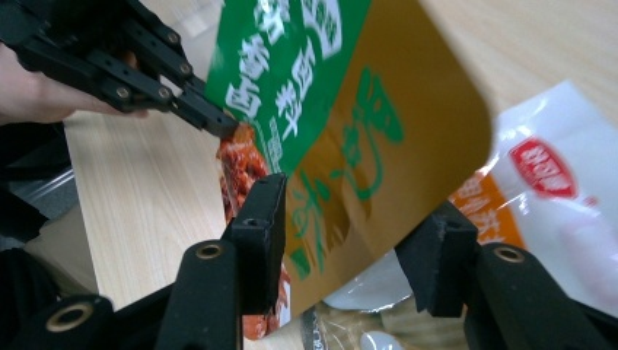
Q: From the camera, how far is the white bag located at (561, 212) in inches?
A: Approximately 6.4 inches.
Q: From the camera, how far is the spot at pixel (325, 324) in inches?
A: Approximately 7.4 inches.
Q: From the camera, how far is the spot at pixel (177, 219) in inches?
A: Approximately 10.9 inches.
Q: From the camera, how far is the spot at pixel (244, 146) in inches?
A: Approximately 8.5 inches.
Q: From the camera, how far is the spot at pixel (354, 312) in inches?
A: Approximately 7.3 inches.
